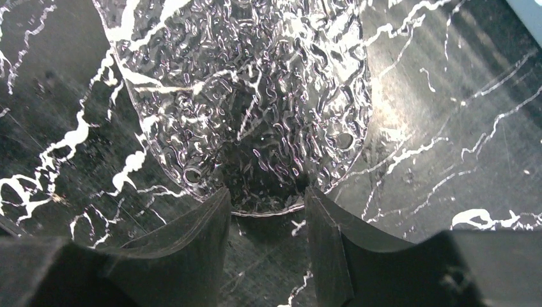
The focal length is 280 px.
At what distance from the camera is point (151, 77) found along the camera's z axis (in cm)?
13.9

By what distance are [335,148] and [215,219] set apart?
0.245ft

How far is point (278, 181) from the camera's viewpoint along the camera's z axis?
0.507ft

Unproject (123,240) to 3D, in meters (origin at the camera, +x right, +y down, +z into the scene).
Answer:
(-0.093, 0.052, 0.172)

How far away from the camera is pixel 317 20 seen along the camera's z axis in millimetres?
128

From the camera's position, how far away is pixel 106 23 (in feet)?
0.435

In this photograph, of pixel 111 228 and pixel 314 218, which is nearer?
pixel 314 218

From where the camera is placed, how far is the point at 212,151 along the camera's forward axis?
150 mm

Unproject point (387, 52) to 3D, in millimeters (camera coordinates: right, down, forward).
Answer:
(55, -49, 131)

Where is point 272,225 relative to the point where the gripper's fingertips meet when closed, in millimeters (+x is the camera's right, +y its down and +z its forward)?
(8, 23, 15)

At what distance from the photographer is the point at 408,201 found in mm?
155

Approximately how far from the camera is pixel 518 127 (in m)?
0.140

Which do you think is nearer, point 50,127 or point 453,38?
point 453,38

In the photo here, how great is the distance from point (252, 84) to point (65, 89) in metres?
0.099

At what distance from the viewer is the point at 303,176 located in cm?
15.3

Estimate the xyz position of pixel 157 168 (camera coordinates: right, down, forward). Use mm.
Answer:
(-64, 7, 156)

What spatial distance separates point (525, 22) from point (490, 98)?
1.33 inches

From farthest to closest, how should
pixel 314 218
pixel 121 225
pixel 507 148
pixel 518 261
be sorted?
pixel 121 225 > pixel 507 148 > pixel 314 218 > pixel 518 261

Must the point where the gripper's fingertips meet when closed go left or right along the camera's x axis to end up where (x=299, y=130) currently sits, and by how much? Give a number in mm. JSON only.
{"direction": "right", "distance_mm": 22}

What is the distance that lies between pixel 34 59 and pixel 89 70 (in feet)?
0.093

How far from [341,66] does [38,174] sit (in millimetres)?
181

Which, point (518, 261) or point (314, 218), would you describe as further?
point (314, 218)

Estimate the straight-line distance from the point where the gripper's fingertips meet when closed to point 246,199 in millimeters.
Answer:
13

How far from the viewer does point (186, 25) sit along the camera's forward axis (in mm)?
131

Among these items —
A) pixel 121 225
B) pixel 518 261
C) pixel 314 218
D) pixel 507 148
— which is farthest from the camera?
pixel 121 225

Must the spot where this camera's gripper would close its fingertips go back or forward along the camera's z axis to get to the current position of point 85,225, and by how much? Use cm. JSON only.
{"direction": "forward", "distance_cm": 2.1}

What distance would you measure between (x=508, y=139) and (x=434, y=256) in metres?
0.145
